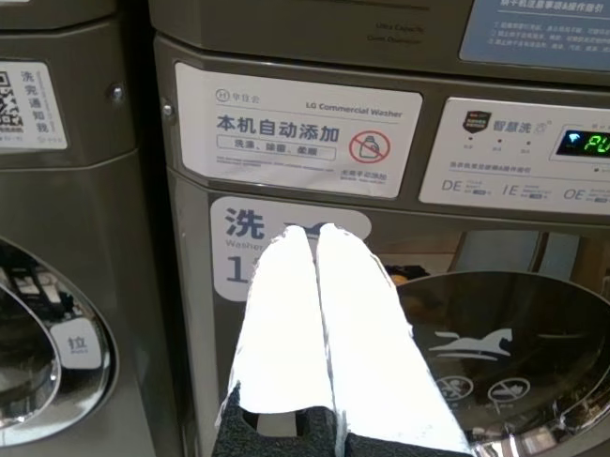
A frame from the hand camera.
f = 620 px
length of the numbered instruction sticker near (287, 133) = 0.188 m
